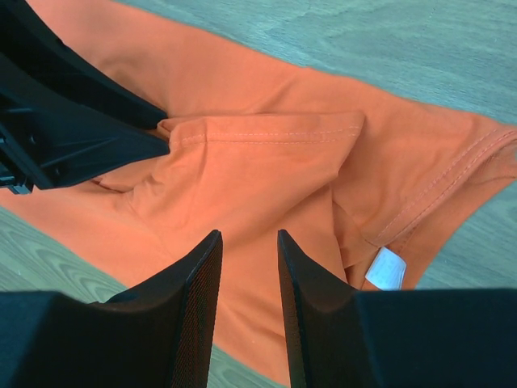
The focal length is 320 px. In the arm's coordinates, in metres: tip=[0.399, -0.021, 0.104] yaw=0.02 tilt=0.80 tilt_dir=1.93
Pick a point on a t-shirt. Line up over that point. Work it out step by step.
T-shirt: pixel (318, 155)
Spot straight below the gripper: (283, 215)
Error right in the picture ≈ 0.021 m
Error up in the picture ≈ 0.038 m
Picture right, in the arm's axes = (cos(yaw), sin(yaw)) = (cos(0.02), sin(0.02)) = (1.000, 0.020)
Picture up, in the arm's axes = (-sin(yaw), cos(yaw)) = (-0.020, 1.000)
Move = error right * picture right + error up * picture up = 0.021 * (1.000, 0.020) + 0.038 * (-0.020, 1.000) = (0.020, 0.038) m
Goal = tip + move = (0.399, -0.021) + (0.020, 0.038) = (0.419, 0.017) m
Distance to move = sqrt(0.020^2 + 0.038^2) = 0.043 m
Already lined up (within 0.02 m)? 0.043 >= 0.02, so no
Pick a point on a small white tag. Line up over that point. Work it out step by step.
Small white tag: pixel (384, 274)
Spot straight below the gripper: (283, 215)
Error right in the picture ≈ 0.062 m
Error up in the picture ≈ -0.037 m
Picture right, in the arm's axes = (cos(yaw), sin(yaw)) = (cos(0.02), sin(0.02)) = (1.000, 0.020)
Picture up, in the arm's axes = (-sin(yaw), cos(yaw)) = (-0.020, 1.000)
Move = error right * picture right + error up * picture up = 0.062 * (1.000, 0.020) + (-0.037) * (-0.020, 1.000) = (0.063, -0.036) m
Goal = tip + move = (0.399, -0.021) + (0.063, -0.036) = (0.462, -0.057) m
Distance to move = sqrt(0.063^2 + (-0.036)^2) = 0.073 m
Already lined up (within 0.02 m)? 0.073 >= 0.02, so no
